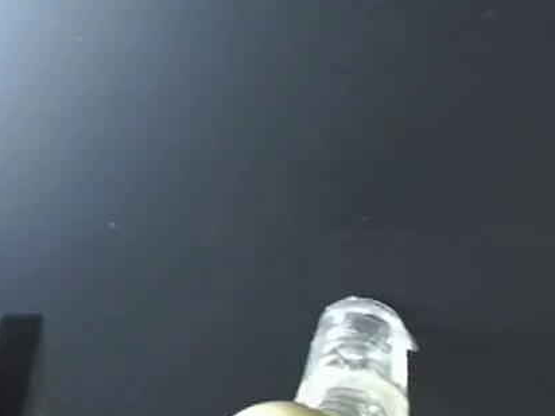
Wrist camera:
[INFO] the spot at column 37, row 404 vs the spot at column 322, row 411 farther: The spot at column 322, row 411
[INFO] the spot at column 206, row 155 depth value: 55.6 cm
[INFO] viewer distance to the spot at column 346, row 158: 53.6 cm
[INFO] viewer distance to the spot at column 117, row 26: 52.9 cm
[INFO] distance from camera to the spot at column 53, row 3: 53.1 cm
